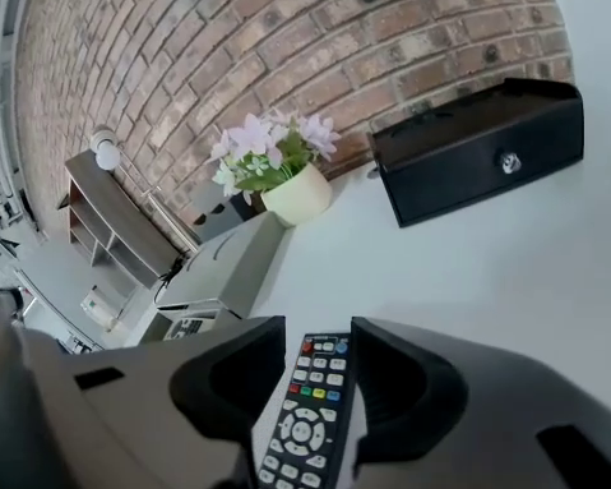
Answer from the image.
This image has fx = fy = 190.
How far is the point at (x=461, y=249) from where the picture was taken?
Estimated at 0.141 meters.
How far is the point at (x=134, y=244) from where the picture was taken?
Estimated at 0.594 meters.
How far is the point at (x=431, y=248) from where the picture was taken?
Estimated at 0.161 meters.
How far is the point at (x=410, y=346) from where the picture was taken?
Estimated at 0.066 meters.
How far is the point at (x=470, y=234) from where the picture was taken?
Estimated at 0.143 meters.
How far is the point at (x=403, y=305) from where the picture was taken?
Estimated at 0.144 meters.
